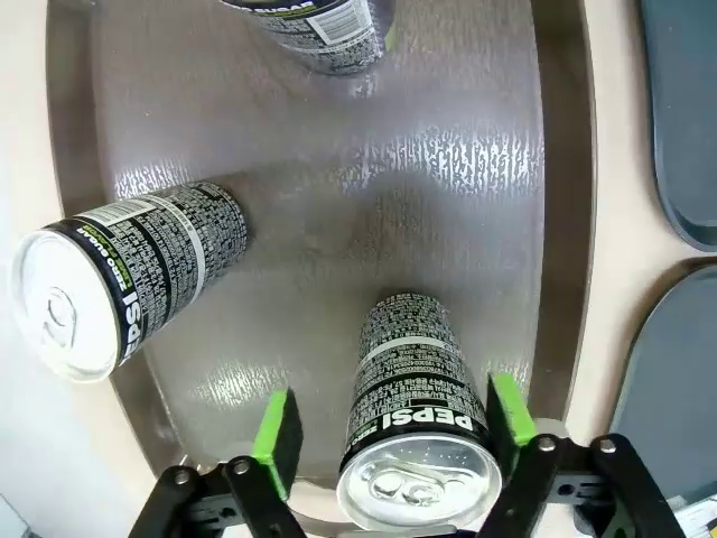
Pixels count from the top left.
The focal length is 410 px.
Prompt: Could you estimate how far the upright Pepsi can @ x=413, y=369 is from the camera? In centimeters, please. Digits only.
Response: 13.5

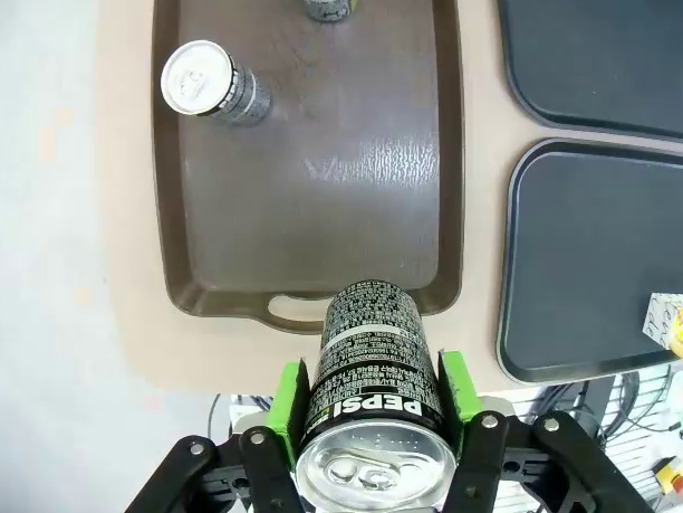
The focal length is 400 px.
Prompt: Could you estimate how far the can @ x=369, y=374 is from the camera? In centimeters, please. Digits only.
Response: 11.6

